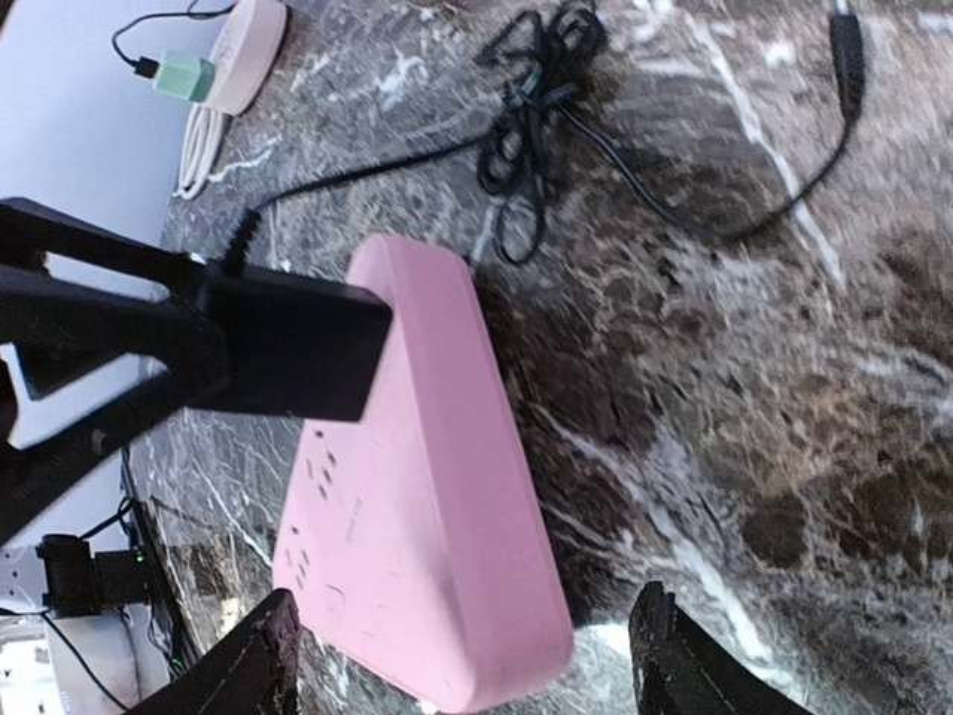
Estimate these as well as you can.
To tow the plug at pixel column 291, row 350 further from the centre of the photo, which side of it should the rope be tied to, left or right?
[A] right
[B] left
B

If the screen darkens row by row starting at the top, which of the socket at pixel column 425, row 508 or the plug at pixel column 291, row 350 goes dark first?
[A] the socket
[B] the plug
B

